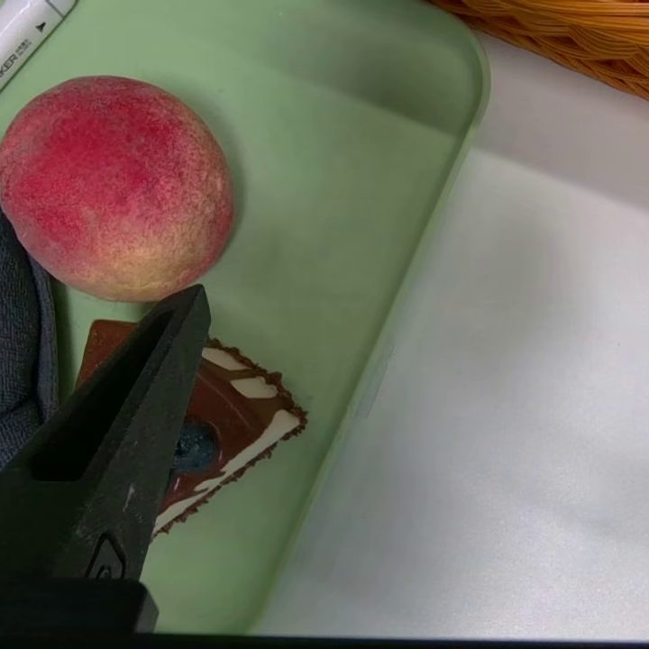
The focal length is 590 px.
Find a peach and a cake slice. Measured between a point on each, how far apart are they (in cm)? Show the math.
Peach: at (112, 177), depth ≈ 17.0 cm
Cake slice: at (244, 415), depth ≈ 18.3 cm
Gap across the image ≈ 8.0 cm
Depth gap = 18.3 - 17.0 = 1.3 cm
Distance = sqrt(gap across the image^2 + depth gap^2) = sqrt(8.0^2 + 1.3^2) = 8.1 cm
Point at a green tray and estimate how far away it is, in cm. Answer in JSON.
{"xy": [333, 86], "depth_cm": 23.8}
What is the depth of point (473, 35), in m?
0.228
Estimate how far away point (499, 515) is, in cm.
21.8
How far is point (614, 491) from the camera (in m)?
0.217
